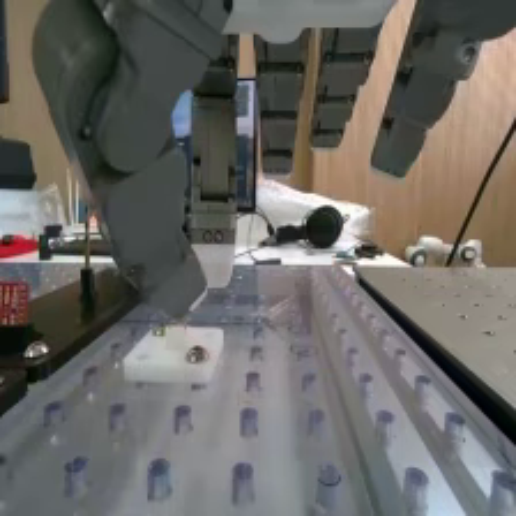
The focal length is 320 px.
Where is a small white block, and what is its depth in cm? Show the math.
Location: (150, 360)
Edge pixels: (127, 354), (219, 354)
Size in pixels = 219 - 127 = 92 px
Actual size ≈ 4.1 cm
Distance = focal length * actual size / size in pixels = 320 * 4.1 / 92 = 14.3 cm
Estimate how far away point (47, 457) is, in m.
0.096
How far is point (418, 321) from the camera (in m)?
0.206
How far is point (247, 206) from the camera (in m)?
0.974
